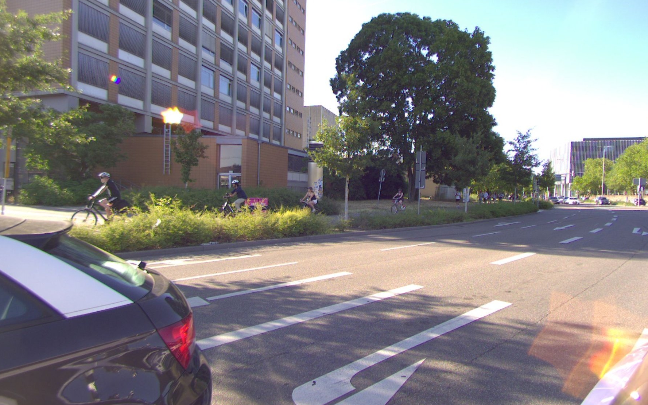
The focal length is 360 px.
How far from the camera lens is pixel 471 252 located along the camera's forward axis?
31.5ft

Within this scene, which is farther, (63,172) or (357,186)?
(357,186)

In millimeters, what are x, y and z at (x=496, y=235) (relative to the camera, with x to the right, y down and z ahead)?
(6689, 1229, 13981)

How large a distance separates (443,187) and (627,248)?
39.3 metres

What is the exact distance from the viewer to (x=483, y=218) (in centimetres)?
2264

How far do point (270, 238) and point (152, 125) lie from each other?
31.2 metres

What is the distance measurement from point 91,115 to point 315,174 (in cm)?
1655

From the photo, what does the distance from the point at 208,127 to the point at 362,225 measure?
100ft

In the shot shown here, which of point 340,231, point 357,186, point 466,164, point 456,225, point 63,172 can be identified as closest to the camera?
point 340,231

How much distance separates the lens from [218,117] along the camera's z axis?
4256 cm

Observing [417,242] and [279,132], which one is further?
[279,132]

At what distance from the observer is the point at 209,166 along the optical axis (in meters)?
27.3

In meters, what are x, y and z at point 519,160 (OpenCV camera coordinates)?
(16.71, -3.47, 30.84)

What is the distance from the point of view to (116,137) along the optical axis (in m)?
25.2

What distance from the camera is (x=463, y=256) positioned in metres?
9.11

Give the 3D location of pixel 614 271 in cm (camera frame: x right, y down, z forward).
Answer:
(585, 133, 727)

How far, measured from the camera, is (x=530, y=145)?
31.1 meters

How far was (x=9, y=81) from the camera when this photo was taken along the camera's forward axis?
26.6ft

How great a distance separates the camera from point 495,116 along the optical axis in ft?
104

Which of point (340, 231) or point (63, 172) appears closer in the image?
point (340, 231)

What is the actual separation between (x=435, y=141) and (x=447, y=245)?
2199 cm

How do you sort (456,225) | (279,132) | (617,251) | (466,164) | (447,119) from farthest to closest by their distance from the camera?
(279,132)
(447,119)
(466,164)
(456,225)
(617,251)

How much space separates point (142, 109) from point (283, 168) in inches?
541
